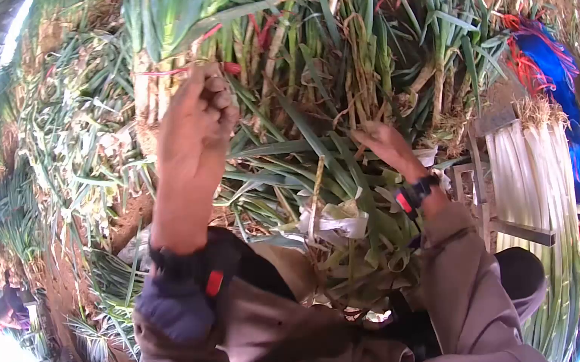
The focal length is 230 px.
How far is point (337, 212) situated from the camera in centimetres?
51.3

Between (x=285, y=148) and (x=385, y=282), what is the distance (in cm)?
42.8

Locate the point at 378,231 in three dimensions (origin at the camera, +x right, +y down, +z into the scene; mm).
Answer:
(201, 112, 491)

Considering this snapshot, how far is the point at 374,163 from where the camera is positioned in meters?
0.60

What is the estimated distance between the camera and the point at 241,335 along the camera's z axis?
0.30 m

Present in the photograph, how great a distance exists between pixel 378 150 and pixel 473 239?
0.824ft

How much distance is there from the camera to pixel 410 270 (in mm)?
493

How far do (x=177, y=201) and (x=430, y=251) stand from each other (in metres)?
0.36

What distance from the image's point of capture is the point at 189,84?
0.690ft

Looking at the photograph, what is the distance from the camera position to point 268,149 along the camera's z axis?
0.61 meters

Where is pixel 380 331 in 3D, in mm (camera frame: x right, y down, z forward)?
(170, 278, 344)

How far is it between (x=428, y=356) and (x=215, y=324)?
1.287 feet

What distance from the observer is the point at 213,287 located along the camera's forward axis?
0.23 metres

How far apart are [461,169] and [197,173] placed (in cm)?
80.3

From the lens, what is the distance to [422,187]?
0.37 meters

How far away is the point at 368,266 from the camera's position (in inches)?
18.64

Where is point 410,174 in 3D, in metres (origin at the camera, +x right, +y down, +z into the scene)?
(0.223, -0.016, 0.391)
